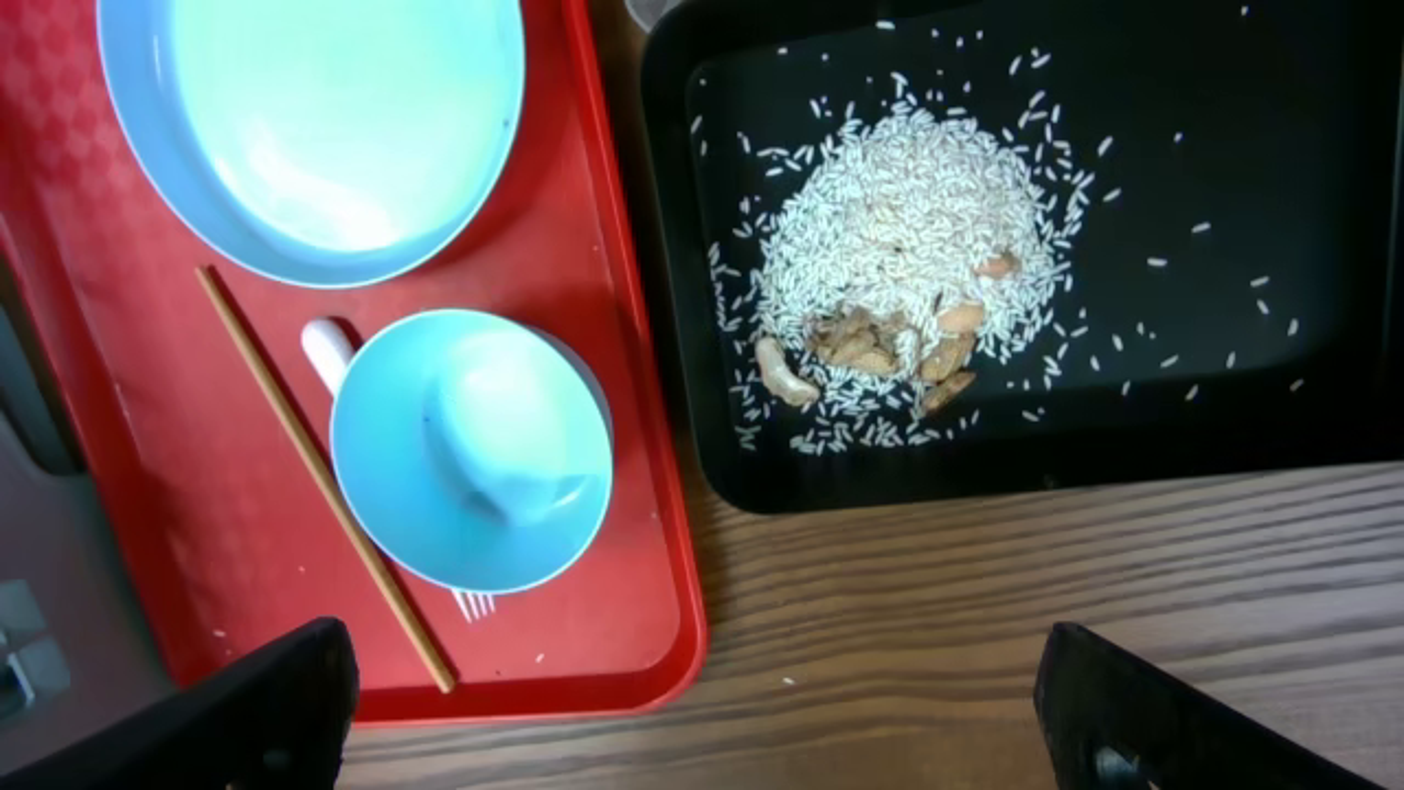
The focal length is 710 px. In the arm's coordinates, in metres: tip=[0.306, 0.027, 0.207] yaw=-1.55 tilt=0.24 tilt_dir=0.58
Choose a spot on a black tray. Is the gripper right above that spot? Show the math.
Black tray: pixel (1269, 80)
Going straight down, the gripper lands at: (763, 367)
Offset right in the image ≈ 0.175 m
Offset up in the image ≈ 0.106 m
Image right, in the arm's axes = (cos(yaw), sin(yaw)) = (cos(-1.55), sin(-1.55)) = (0.021, -1.000)
Image up, in the arm's axes = (-sin(yaw), cos(yaw)) = (1.000, 0.021)
Move = offset right * image right + offset up * image up = 0.175 * (0.021, -1.000) + 0.106 * (1.000, 0.021) = (0.110, -0.173) m
Goal = tip + move = (0.306, 0.027) + (0.110, -0.173) = (0.416, -0.146) m
Distance to move = sqrt(0.110^2 + (-0.173)^2) = 0.205 m
Lined up (within 0.02 m)? 0.205 >= 0.02, so no
